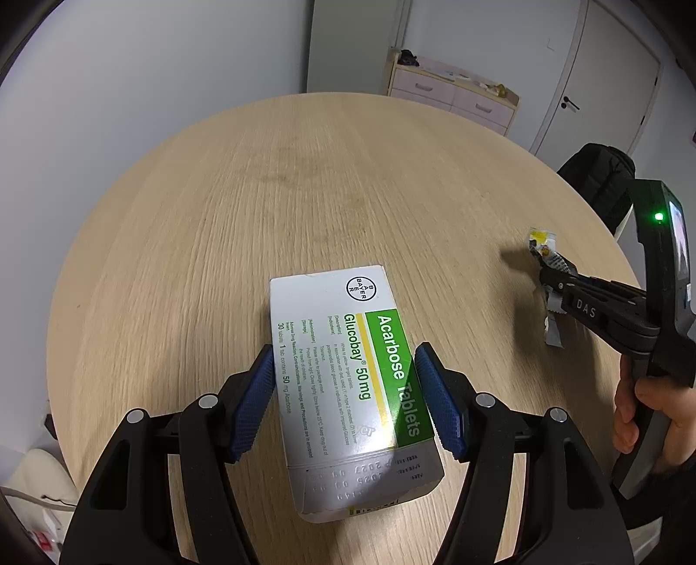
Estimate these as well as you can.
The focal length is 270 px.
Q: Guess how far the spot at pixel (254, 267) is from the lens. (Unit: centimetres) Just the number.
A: 18.1
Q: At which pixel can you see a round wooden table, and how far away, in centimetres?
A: (261, 196), 22.7 cm
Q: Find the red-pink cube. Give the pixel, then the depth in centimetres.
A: Can't see any red-pink cube.
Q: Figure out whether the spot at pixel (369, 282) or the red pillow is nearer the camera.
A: No red pillow in view.
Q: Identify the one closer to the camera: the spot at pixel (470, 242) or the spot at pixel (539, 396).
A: spot at pixel (539, 396)
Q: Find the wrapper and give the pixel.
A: (542, 241)
